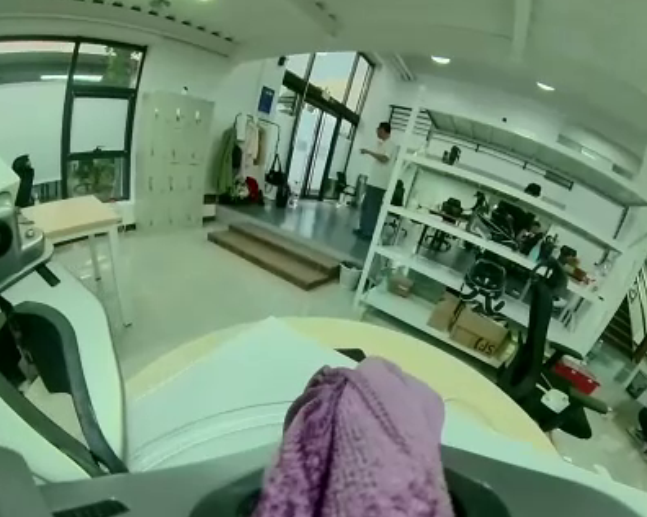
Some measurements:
**At what distance from the camera does the spot at column 495, row 400 appear?**
1.6 ft

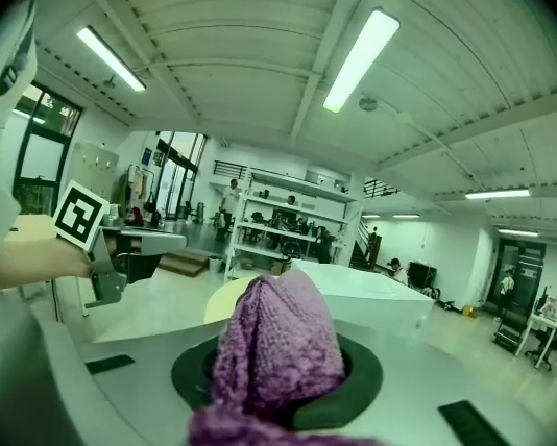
**At what distance from the camera does the spot at column 158, row 220 appear?**
13.6 ft

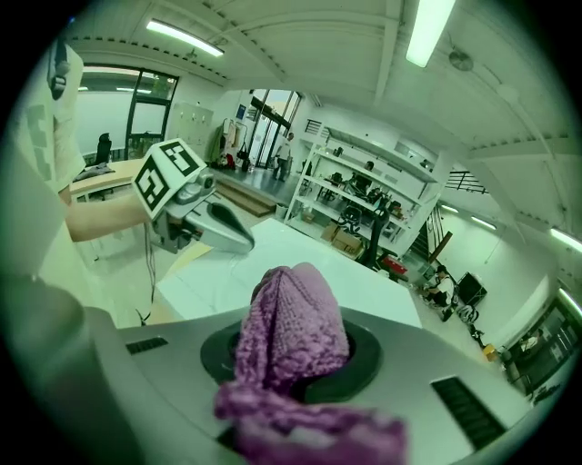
**At what distance from the camera does the spot at column 293, row 122 appear?**
21.4 ft

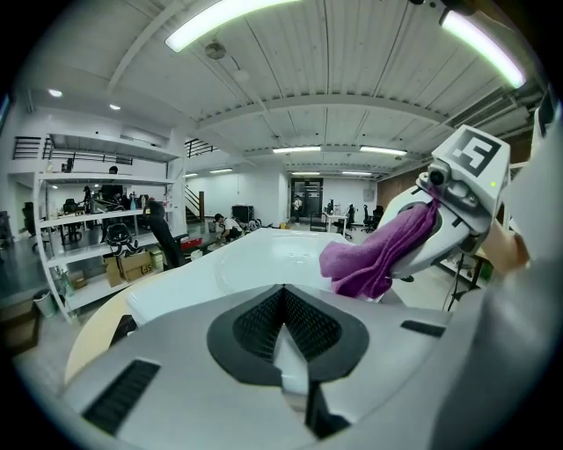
**At what distance from the camera does the spot at column 278, row 163 appear?**
15.2 ft

